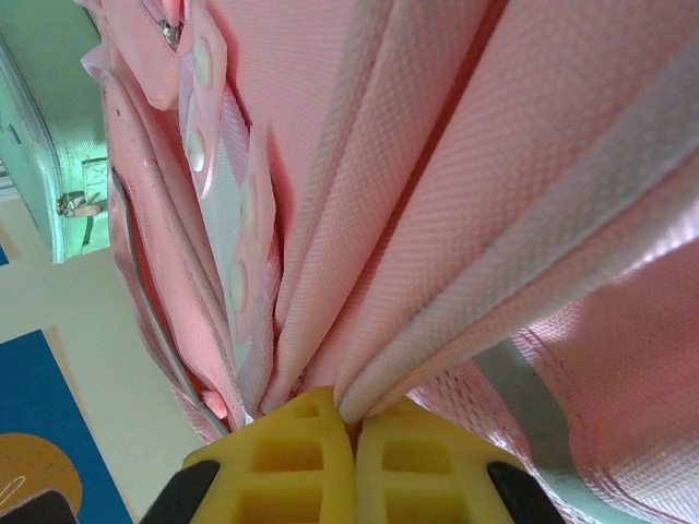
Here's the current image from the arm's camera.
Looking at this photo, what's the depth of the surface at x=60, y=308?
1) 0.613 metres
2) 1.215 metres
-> 1
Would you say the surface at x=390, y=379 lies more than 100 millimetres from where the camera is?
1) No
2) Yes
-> 1
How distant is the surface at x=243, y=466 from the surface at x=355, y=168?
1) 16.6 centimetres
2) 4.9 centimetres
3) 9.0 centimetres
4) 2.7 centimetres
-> 2
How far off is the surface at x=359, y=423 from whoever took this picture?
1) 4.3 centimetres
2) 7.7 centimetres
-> 2
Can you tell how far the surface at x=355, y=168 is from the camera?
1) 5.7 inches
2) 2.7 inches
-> 2
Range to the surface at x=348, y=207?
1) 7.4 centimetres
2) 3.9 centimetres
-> 1
